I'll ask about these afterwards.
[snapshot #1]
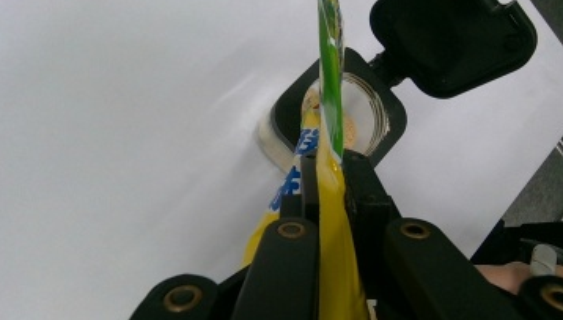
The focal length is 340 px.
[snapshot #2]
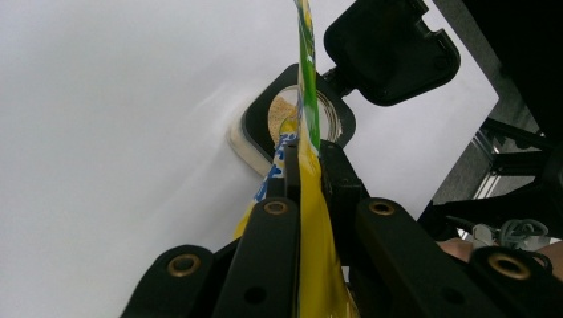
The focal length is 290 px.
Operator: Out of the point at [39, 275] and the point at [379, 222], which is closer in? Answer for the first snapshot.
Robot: the point at [379, 222]
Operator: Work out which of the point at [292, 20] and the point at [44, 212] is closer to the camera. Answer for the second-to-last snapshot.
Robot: the point at [44, 212]
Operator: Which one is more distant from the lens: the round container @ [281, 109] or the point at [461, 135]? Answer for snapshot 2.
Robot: the point at [461, 135]
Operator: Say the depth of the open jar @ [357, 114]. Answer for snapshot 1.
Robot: 226 mm
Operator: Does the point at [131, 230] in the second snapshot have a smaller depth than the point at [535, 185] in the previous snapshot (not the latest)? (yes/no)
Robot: yes
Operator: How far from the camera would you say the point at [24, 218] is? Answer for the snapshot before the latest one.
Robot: 240 mm
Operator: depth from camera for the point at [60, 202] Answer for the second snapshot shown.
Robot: 226 mm
